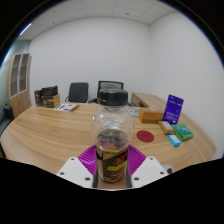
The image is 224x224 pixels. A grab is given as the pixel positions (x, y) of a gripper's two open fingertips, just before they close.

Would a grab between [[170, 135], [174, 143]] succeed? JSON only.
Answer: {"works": false, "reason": "finger_hits_object"}

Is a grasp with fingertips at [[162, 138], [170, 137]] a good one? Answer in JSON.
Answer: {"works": false, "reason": "finger_hits_object"}

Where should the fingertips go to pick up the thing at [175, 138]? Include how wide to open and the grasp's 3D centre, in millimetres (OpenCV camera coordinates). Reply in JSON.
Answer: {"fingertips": [[169, 143], [180, 144]], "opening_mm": 80, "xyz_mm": [310, 160, 320]}

